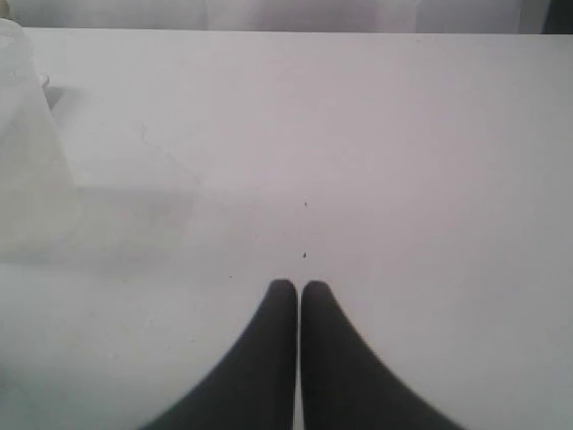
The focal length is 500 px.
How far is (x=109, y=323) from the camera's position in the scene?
0.28 m

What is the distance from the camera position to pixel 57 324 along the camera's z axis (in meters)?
0.28

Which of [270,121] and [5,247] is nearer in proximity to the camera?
[5,247]

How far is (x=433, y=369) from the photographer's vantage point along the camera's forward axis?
0.802 ft

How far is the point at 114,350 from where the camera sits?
0.858 feet

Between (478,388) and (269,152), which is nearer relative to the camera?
(478,388)

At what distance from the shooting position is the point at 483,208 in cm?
34.1

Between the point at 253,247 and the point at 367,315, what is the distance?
3.42 inches

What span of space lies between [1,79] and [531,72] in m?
0.48

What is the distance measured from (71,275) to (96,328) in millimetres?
50

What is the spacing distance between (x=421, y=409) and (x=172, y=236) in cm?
27.8

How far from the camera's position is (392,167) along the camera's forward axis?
1.266 feet

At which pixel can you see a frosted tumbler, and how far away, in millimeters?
(15, 140), 304 millimeters

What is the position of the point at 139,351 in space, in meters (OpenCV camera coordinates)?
(-0.075, 0.070, 0.260)

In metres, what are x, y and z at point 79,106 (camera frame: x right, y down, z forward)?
(-0.202, -0.106, 0.489)

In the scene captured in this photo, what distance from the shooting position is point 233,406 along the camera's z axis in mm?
69

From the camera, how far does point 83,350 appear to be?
26.2 cm

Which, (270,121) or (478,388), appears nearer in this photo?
(478,388)
